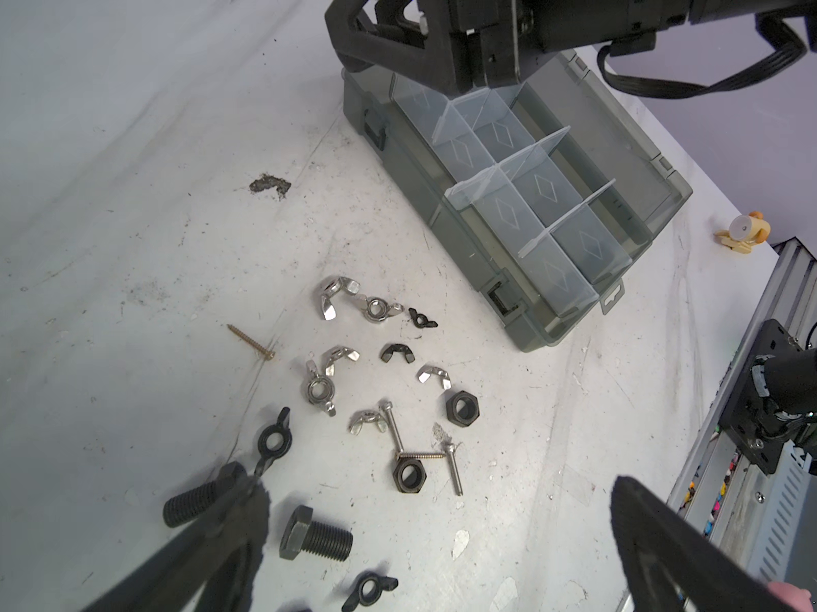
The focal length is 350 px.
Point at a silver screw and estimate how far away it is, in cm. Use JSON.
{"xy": [447, 447], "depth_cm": 26.6}
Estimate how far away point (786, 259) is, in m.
0.546
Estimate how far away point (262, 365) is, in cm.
24.9
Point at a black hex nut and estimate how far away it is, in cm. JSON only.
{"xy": [464, 404], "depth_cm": 28.7}
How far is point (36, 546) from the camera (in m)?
0.184
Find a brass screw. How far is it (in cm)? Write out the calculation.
Position in the image: (266, 353)
Opposite edges: (231, 330), (273, 357)
Apparent span = √((273 − 231)² + (357 − 330)²) = 50 px
Physical span ≈ 3.5 cm
Distance = focal length × physical span ÷ apparent span = 350 × 3.5 ÷ 50 = 24.5 cm
